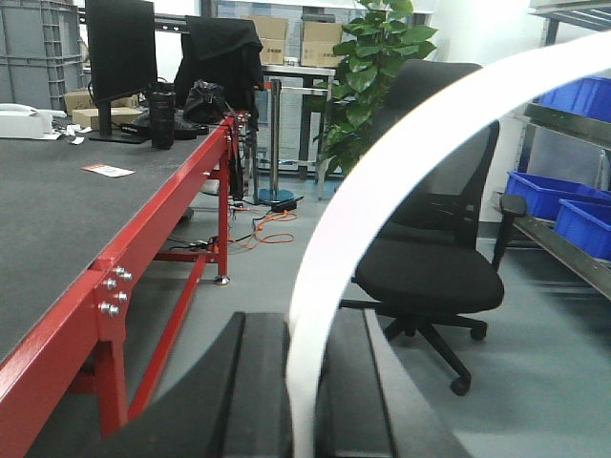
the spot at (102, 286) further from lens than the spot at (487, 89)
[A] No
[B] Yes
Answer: B
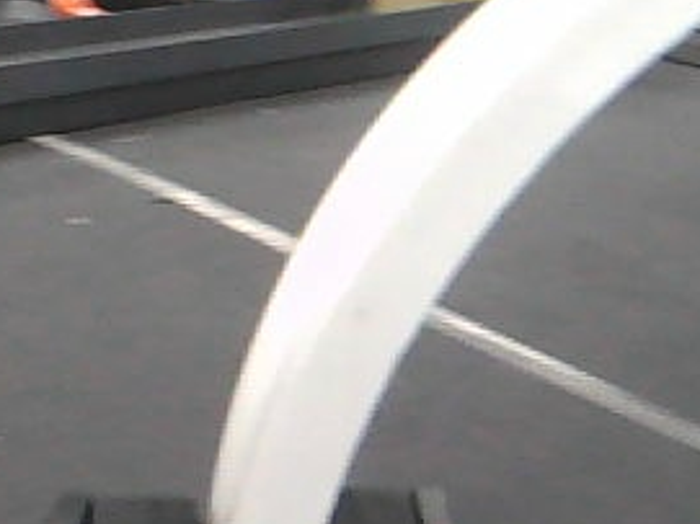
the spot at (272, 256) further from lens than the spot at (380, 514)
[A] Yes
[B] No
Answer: A
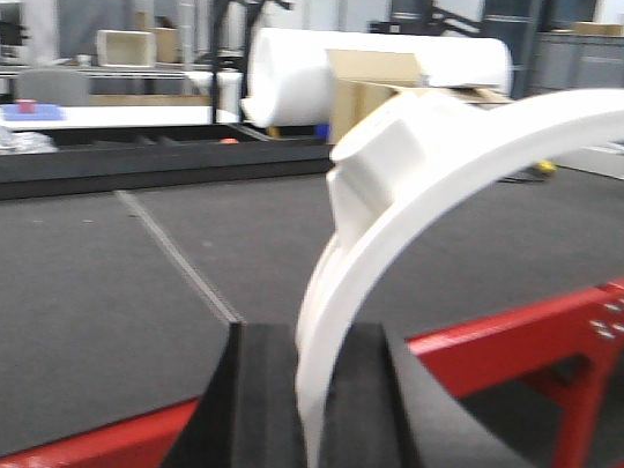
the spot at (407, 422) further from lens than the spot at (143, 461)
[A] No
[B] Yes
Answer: A
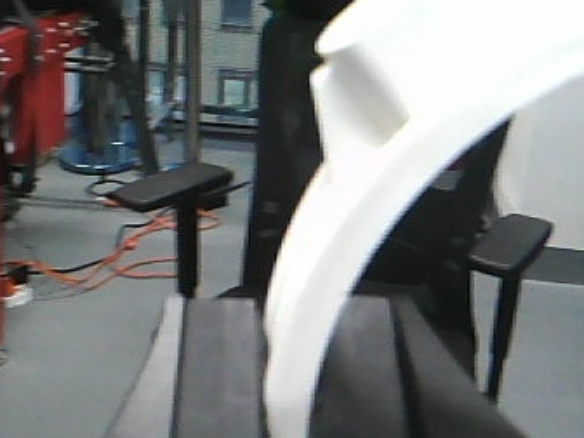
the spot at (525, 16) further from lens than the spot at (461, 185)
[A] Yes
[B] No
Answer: B
